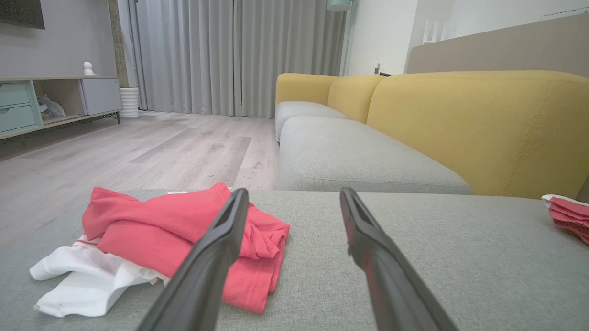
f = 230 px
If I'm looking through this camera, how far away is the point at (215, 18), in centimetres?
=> 324.6 cm
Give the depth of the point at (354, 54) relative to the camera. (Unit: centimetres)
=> 300.1 cm
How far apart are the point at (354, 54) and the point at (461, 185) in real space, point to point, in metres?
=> 2.746 m
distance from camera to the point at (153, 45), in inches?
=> 128.5 in
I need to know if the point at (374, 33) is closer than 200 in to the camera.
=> Yes
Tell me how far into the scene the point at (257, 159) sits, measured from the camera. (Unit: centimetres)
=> 177.8 cm
